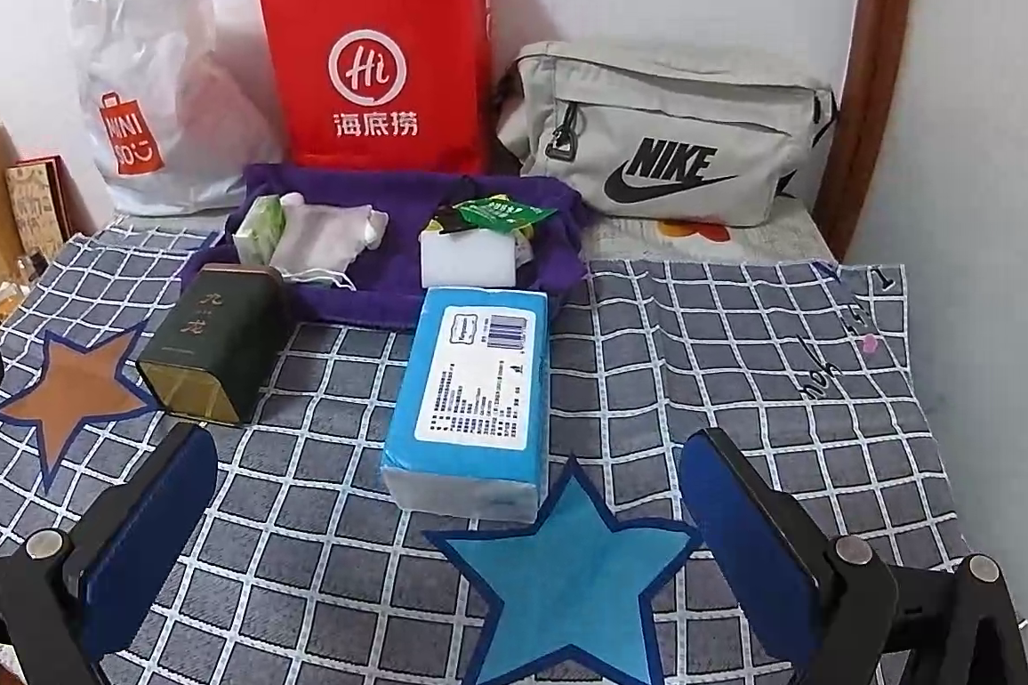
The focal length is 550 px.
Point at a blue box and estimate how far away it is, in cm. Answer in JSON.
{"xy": [465, 447], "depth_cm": 29.9}
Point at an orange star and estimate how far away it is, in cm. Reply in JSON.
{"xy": [80, 387], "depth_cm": 40.9}
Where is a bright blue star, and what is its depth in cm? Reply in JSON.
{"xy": [569, 587], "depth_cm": 27.3}
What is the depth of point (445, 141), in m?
0.584
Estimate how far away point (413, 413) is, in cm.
32.2
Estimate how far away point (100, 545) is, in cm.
6.5
